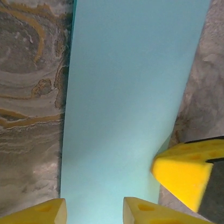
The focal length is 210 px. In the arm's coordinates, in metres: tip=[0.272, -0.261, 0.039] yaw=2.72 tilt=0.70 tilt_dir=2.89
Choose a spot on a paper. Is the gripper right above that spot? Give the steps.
Paper: at (125, 97)
Where the gripper would land: (63, 184)
Error right in the picture ≈ 0.043 m
Error up in the picture ≈ 0.041 m
Picture right, in the arm's axes = (cos(yaw), sin(yaw)) = (cos(2.72), sin(2.72)) = (-0.912, 0.409)
Picture up, in the arm's axes = (-sin(yaw), cos(yaw)) = (-0.409, -0.912)
Move = error right · picture right + error up · picture up = 0.043 · (-0.912, 0.409) + 0.041 · (-0.409, -0.912) = (-0.056, -0.020) m
New position = tip + move = (0.272, -0.261) + (-0.056, -0.020) = (0.216, -0.281) m
Distance to move = √((-0.056)² + (-0.020)²) = 0.059 m
Lined up (within 0.02 m)? 0.059 ≥ 0.02, so no
